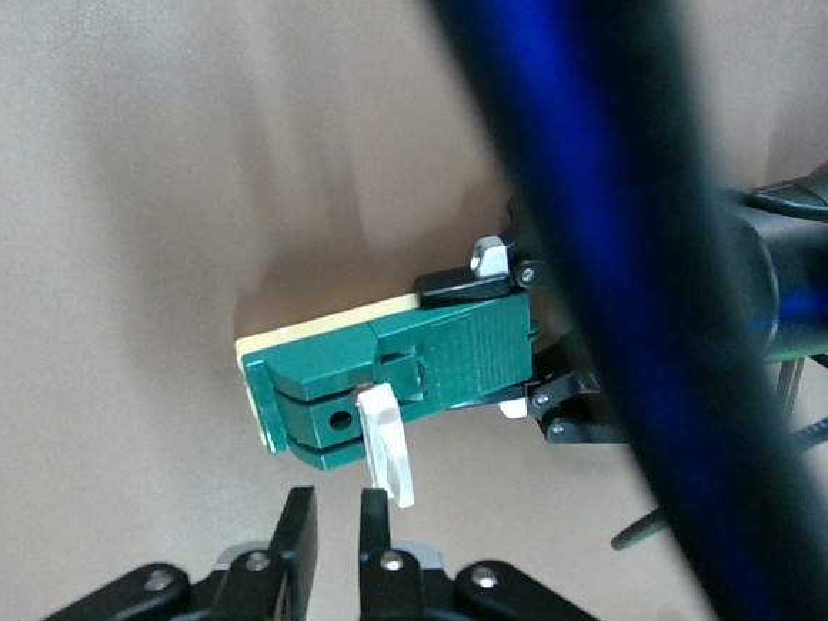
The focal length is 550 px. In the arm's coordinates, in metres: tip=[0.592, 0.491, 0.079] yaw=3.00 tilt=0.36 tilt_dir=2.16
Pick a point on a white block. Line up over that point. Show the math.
White block: at (387, 457)
Spot straight below the gripper: (315, 444)
Gap right in the picture ~ 0.022 m
Gap up in the picture ~ 0.001 m
Picture right, in the arm's axes = (cos(yaw), sin(yaw)) = (cos(3.00), sin(3.00)) = (-0.990, 0.141)
Picture up, in the arm's axes = (-sin(yaw), cos(yaw)) = (-0.141, -0.990)
Move = gap right * picture right + gap up * picture up = 0.022 * (-0.990, 0.141) + 0.001 * (-0.141, -0.990) = (-0.022, 0.002) m
New position = tip + move = (0.592, 0.491) + (-0.022, 0.002) = (0.570, 0.493) m
Distance to move = sqrt((-0.022)**2 + 0.002**2) = 0.022 m
Lined up before the move (within 0.02 m)? 0.022 >= 0.02, so no
